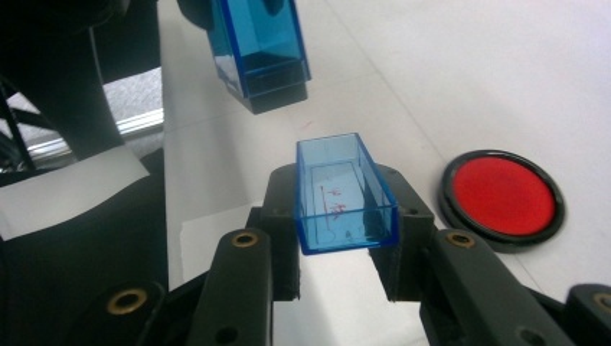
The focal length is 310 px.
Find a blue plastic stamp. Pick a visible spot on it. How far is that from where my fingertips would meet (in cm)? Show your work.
Where the fingertips would meet: at (329, 190), depth ~ 11.2 cm
Blue plastic stamp: at (346, 219), depth ~ 7.7 cm
Forward = object depth - fingertip depth = 7.7 - 11.2 = -3.5 cm
Right of the fingertips ~ 0.1 cm
Down from the fingertips ~ 0.5 cm
Total distance = sqrt(forward**2 + right**2 + down**2) = sqrt((-3.5)**2 + 0.1**2 + 0.5**2) = 3.5 cm
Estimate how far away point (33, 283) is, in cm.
20.2
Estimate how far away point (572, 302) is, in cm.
5.7
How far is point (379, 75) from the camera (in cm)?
28.2
